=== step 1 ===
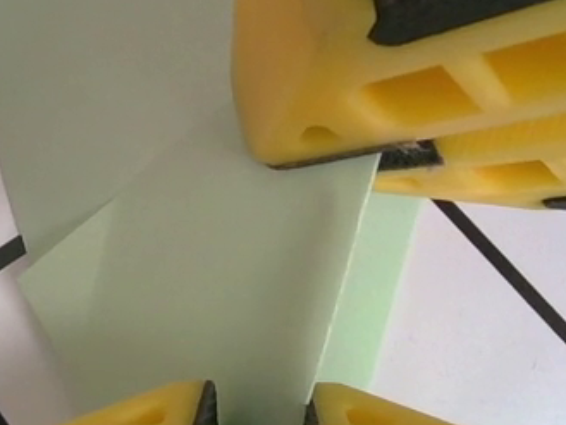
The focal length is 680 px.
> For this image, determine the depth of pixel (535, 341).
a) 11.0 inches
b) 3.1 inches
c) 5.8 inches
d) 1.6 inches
c
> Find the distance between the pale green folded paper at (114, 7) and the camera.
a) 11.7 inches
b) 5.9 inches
b
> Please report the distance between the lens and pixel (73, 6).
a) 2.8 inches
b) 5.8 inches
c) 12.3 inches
b
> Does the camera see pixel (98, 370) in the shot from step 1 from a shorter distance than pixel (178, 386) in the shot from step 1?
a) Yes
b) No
b
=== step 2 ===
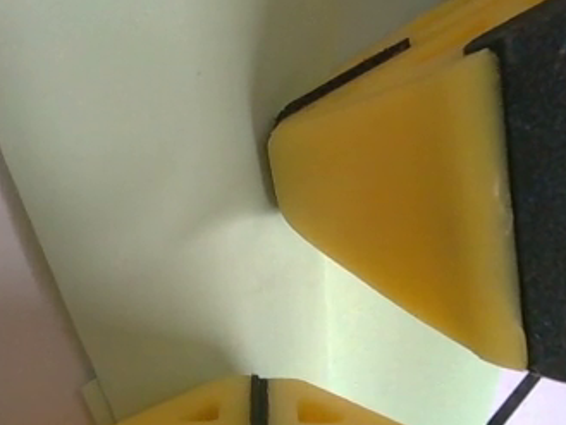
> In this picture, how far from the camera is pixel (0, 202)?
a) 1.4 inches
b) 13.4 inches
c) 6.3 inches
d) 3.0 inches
d
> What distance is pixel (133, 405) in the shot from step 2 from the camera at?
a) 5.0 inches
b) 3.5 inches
b
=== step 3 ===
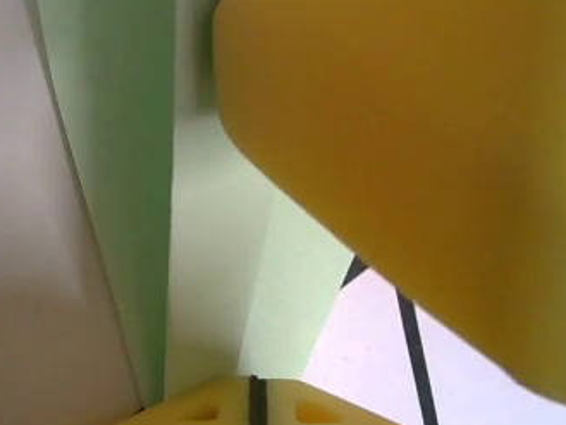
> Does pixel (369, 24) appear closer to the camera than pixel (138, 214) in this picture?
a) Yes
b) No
a
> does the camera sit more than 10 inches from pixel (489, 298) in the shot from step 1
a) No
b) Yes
a
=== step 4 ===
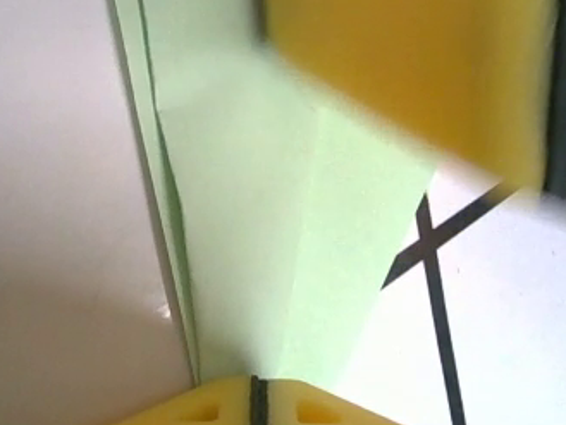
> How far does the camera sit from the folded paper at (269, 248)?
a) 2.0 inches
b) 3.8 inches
b
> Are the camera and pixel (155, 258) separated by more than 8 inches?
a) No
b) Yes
a
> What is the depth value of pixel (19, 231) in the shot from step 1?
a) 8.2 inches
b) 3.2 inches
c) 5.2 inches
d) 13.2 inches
c
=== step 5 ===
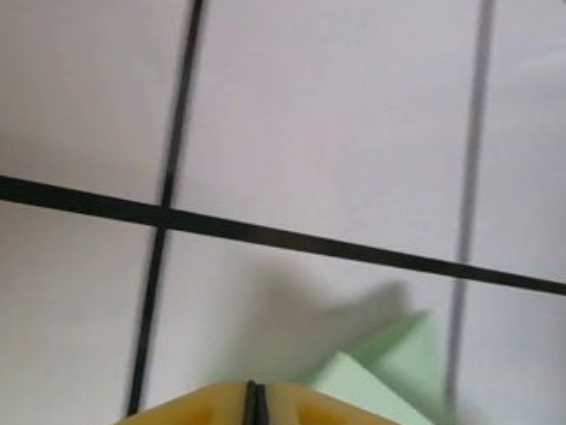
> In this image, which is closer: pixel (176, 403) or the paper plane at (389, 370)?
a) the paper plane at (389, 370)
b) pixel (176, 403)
b
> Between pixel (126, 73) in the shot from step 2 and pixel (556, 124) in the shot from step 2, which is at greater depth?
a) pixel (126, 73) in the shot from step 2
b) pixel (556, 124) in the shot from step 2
a
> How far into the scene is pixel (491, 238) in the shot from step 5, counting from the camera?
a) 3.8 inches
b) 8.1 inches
b
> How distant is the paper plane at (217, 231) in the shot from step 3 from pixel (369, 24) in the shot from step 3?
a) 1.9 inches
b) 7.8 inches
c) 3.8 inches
a
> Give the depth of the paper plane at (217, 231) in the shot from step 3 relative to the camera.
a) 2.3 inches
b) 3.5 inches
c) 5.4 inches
b
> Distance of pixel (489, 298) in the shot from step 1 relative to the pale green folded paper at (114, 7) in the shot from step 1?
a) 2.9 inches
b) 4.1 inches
b
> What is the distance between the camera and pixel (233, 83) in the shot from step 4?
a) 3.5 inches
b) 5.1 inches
a
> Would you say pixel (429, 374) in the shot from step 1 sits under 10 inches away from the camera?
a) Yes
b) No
a
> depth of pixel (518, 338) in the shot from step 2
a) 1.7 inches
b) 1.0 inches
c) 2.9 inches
c
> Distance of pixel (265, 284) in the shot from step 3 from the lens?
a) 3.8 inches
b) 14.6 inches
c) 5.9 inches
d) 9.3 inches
a
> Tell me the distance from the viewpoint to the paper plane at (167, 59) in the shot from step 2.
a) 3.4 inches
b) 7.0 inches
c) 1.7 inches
a
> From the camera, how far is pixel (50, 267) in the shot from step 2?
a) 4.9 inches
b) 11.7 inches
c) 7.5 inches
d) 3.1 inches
d
